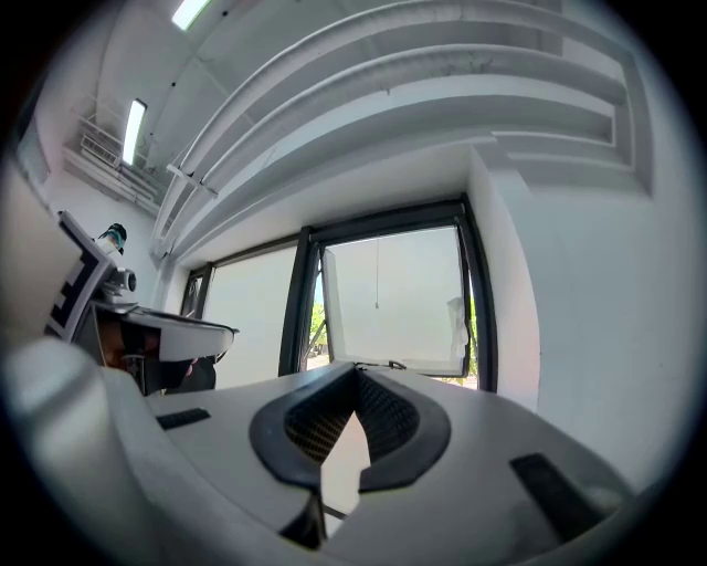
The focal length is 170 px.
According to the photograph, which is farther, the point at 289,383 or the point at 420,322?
the point at 420,322

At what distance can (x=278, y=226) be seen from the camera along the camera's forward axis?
1.032 metres

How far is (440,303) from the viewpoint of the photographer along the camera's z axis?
79.6cm

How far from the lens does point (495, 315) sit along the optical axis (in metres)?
0.476

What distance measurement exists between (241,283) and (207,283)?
85.3 cm

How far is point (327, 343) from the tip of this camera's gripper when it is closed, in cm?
102.4

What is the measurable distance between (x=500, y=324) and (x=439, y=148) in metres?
0.654

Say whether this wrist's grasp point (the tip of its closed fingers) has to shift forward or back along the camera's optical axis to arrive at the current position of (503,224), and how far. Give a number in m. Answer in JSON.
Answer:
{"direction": "forward", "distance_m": 0.262}

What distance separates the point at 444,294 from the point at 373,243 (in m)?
0.472

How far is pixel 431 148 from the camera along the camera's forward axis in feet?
1.626

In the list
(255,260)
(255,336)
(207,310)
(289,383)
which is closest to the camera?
(289,383)

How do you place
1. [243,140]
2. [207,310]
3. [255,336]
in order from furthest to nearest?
[207,310] > [255,336] > [243,140]

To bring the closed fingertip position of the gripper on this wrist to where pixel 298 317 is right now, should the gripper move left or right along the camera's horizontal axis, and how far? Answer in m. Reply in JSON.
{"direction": "left", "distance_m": 0.288}

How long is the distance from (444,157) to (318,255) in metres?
0.828

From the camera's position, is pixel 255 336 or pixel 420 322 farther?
pixel 255 336

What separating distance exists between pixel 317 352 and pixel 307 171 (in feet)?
3.532

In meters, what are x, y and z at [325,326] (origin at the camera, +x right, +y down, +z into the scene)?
(-0.184, 0.308, 1.037)

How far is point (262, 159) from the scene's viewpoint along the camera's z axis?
852mm

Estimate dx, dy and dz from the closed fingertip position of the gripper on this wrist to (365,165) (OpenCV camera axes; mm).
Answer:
(52, -514, 497)

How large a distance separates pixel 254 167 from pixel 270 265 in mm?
717

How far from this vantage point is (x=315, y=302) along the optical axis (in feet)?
3.319

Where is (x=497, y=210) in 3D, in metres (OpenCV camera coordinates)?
(0.427, -0.202, 0.386)

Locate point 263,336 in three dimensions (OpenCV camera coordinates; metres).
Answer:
(-0.670, 0.429, 1.111)

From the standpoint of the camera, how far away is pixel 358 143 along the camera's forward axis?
663mm

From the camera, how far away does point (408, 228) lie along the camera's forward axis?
0.767 metres

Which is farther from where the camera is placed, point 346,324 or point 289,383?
point 346,324

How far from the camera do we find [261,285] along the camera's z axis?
123.2 centimetres
